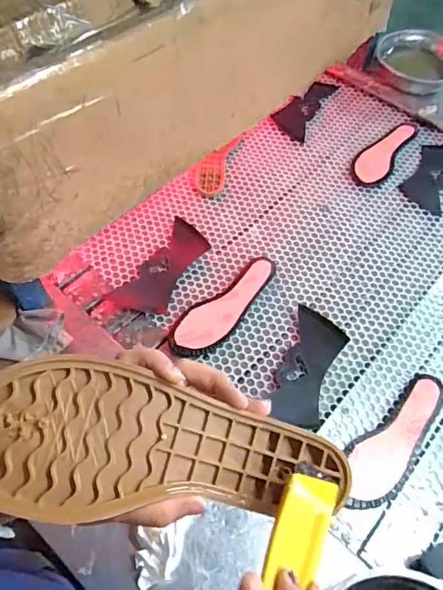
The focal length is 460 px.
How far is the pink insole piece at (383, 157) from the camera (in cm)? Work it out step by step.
Edge pixels: (351, 175), (417, 130)
True span: about 17.1 cm
Apparent span = sqrt((417 - 351)^2 + (175 - 130)^2) = 80 px
Distance = focal length * true span / apparent span = 460 * 17.1 / 80 = 98.3 cm
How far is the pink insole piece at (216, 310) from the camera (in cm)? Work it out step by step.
Edge pixels: (170, 350), (274, 271)
True span: about 21.8 cm
Apparent span = sqrt((274 - 170)^2 + (350 - 271)^2) = 131 px
Distance = focal length * true span / apparent span = 460 * 21.8 / 131 = 76.5 cm
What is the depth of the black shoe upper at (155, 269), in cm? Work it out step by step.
Edge pixels: (194, 228), (120, 309)
True span: about 19.7 cm
Apparent span = sqrt((194 - 120)^2 + (309 - 228)^2) = 110 px
Distance = focal length * true span / apparent span = 460 * 19.7 / 110 = 82.4 cm
